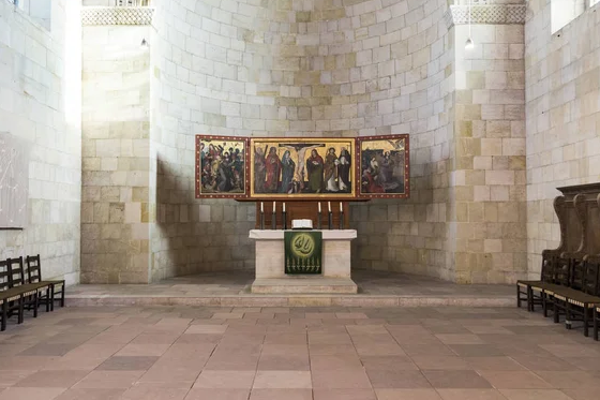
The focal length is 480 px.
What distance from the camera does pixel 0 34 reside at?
8.38m

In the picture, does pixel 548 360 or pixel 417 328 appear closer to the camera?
pixel 548 360

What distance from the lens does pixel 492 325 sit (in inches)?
297

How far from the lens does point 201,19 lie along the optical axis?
13.5 m

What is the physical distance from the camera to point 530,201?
1107 centimetres

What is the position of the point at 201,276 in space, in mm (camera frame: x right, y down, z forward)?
(-2565, 1989, 12583)

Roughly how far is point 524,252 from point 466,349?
590cm

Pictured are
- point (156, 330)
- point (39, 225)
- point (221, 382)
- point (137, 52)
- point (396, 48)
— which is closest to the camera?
point (221, 382)

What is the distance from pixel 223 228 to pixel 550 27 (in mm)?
9539

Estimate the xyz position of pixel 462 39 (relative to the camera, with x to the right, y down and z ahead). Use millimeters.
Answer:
(3820, -3785, 11399)

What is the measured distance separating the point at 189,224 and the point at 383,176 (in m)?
5.42

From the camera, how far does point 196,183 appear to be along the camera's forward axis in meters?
11.1

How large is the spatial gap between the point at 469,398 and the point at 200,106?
10962 millimetres

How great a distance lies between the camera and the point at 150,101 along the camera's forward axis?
11258mm

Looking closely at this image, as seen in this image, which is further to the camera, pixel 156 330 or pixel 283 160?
pixel 283 160

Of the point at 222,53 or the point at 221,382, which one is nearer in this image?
the point at 221,382

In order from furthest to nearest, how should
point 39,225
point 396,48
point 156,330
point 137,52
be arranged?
1. point 396,48
2. point 137,52
3. point 39,225
4. point 156,330

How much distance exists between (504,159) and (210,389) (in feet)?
30.0

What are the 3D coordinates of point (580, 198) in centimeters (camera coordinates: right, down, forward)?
(483, -2, 839)

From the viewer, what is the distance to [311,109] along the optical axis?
14942 millimetres

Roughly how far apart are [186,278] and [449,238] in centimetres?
655

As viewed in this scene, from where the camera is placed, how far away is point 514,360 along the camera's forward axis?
568cm

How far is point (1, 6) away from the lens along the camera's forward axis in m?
8.40
